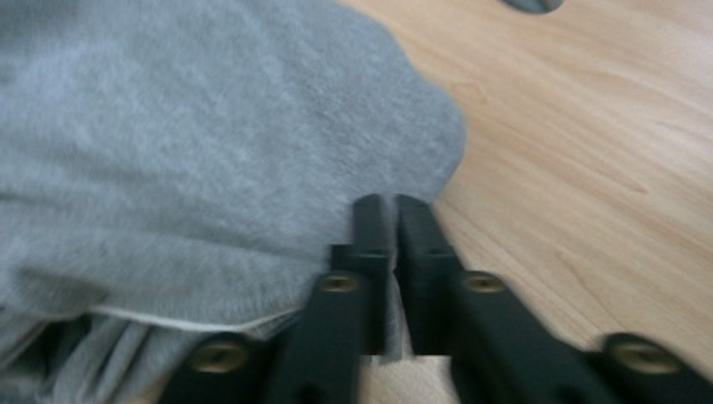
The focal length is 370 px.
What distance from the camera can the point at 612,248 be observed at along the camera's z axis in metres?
0.173

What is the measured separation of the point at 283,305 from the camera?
101 millimetres

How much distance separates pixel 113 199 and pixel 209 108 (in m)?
0.050

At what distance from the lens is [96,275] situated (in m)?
0.094

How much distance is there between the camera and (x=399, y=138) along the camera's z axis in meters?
0.141

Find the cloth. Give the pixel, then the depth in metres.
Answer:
[185, 127], 0.137 metres

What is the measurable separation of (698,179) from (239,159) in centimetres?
22.9

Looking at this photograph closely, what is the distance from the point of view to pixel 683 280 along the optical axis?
16.9cm

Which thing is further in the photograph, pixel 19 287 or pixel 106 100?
pixel 106 100

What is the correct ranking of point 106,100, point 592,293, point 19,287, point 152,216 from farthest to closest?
point 592,293 → point 106,100 → point 152,216 → point 19,287

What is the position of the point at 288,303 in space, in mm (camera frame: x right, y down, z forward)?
(-19, 28, 101)

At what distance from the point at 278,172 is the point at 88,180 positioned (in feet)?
0.197

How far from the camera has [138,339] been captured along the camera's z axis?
4.41 inches

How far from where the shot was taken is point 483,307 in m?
0.062

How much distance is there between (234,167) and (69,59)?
0.093 m

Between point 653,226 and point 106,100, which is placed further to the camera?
point 653,226

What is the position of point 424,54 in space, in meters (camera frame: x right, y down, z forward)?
(0.040, -0.085, 0.211)

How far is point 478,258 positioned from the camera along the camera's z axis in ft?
0.551
